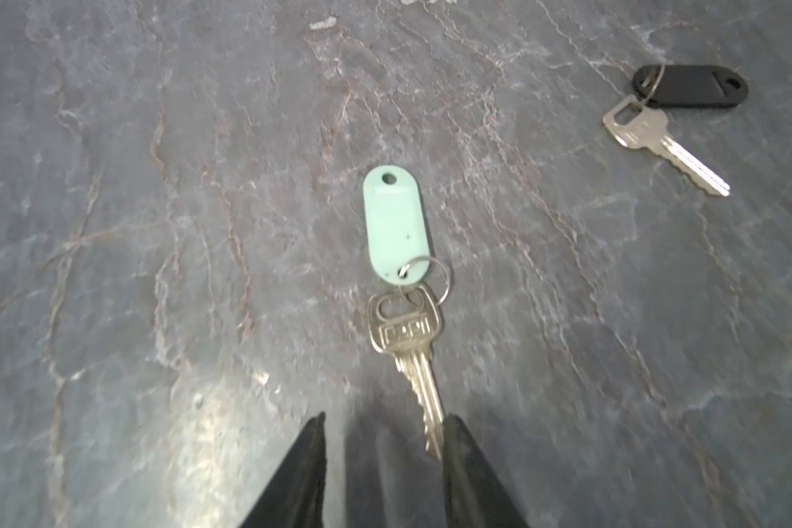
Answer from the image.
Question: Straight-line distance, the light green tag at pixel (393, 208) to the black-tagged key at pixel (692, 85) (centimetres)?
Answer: 14.4 centimetres.

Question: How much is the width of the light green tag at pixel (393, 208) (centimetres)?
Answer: 2.2 centimetres.

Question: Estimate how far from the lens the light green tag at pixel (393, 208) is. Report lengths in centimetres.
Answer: 13.3 centimetres.

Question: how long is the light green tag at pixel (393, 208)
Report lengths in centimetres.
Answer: 4.8 centimetres.

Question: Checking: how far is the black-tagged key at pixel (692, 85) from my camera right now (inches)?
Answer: 6.0 inches.

